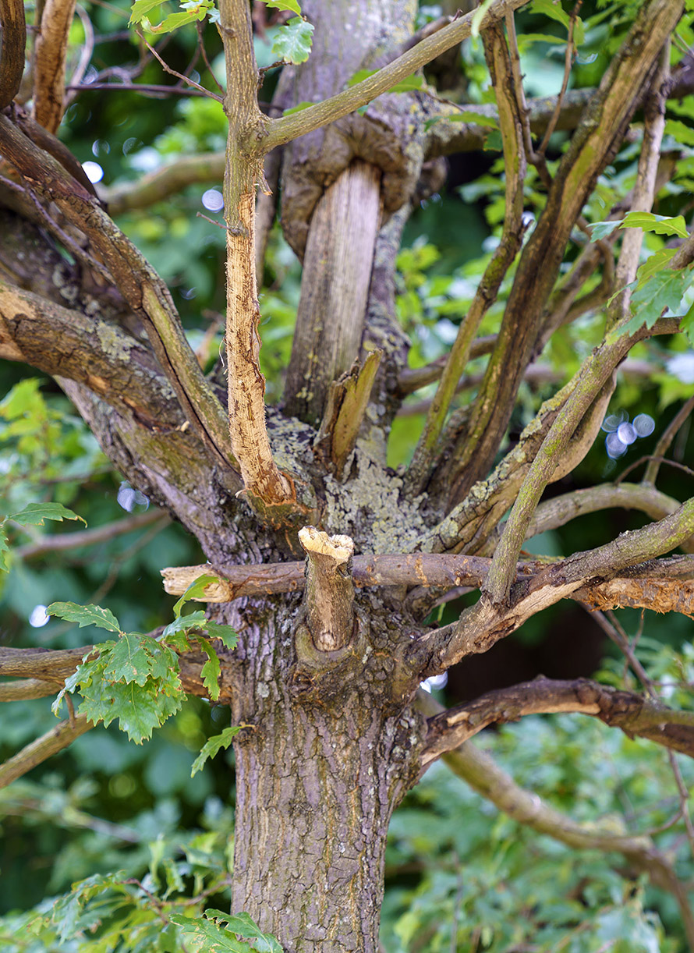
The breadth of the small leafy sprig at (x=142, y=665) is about 7.4 inches.
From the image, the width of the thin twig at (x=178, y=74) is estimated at 0.2 inches.
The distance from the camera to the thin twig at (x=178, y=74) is 39.0 inches.
